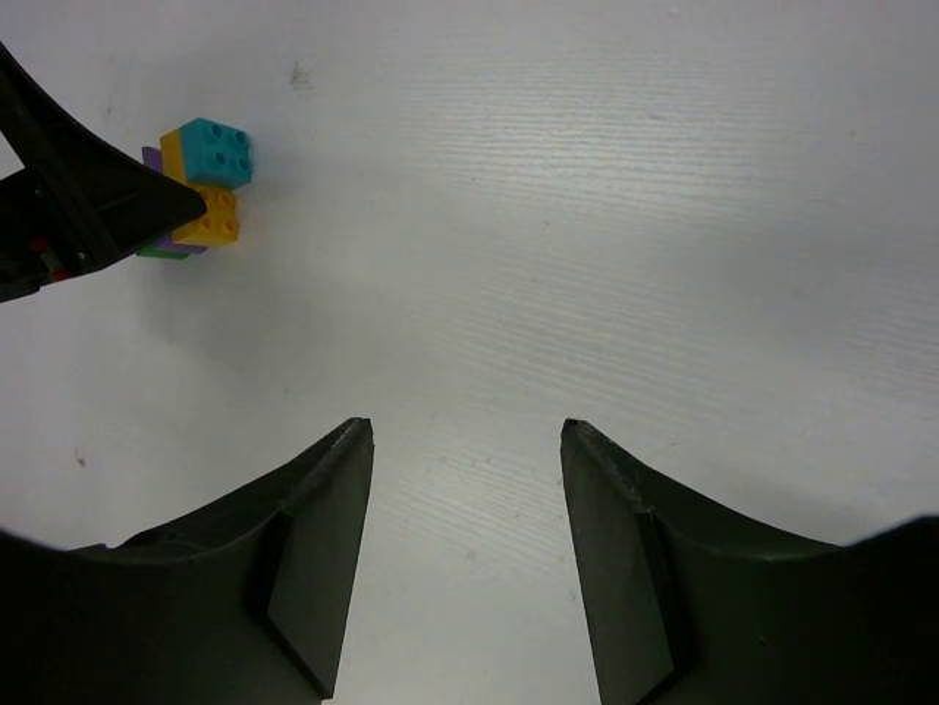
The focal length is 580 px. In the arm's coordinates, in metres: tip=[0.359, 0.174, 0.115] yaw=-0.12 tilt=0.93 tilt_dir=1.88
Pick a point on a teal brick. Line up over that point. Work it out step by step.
Teal brick: at (216, 150)
Spot straight below the gripper: (598, 389)
Gap right in the image ≈ -0.213 m
Gap up in the image ≈ 0.128 m
Image right, in the arm's axes = (cos(yaw), sin(yaw)) = (cos(-0.12), sin(-0.12)) = (0.993, -0.120)
Image up, in the arm's axes = (-sin(yaw), cos(yaw)) = (0.120, 0.993)
Move = gap right * image right + gap up * image up = -0.213 * (0.993, -0.120) + 0.128 * (0.120, 0.993) = (-0.196, 0.153) m
Goal = tip + move = (0.359, 0.174) + (-0.196, 0.153) = (0.163, 0.327) m
Distance to move = sqrt((-0.196)^2 + 0.153^2) = 0.249 m
Lined up before moving (within 0.02 m)? 0.249 >= 0.02, so no
